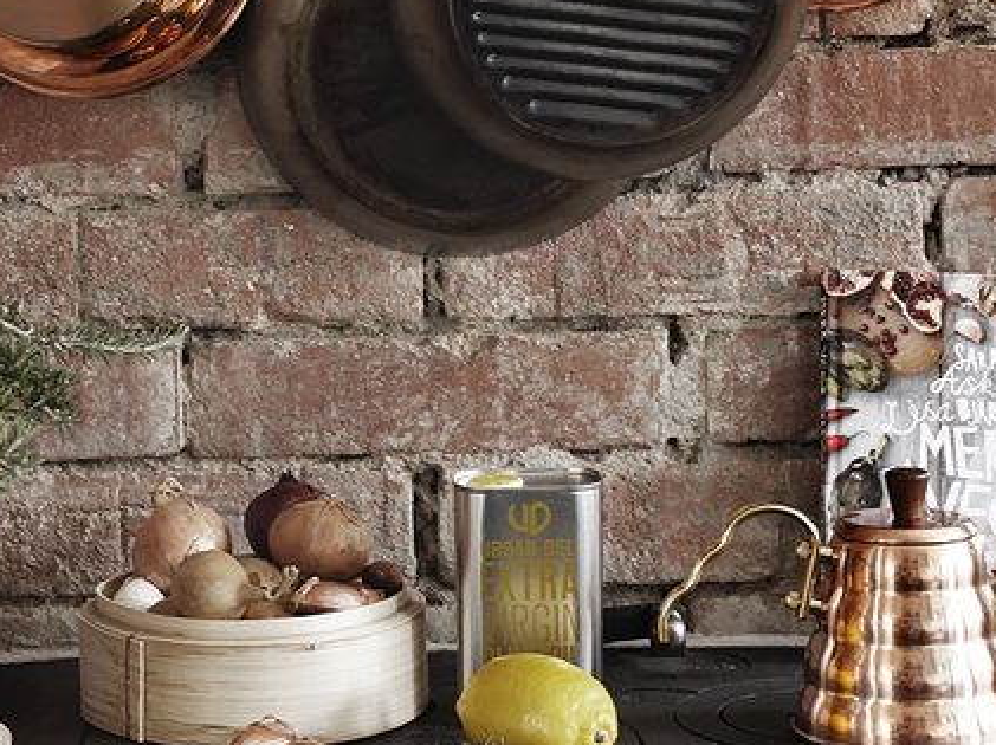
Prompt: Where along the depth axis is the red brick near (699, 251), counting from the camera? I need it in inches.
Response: 68.9 inches from the camera.

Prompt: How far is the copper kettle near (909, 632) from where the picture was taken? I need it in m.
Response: 1.555 meters.

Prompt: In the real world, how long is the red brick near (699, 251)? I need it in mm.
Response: 258 millimeters.

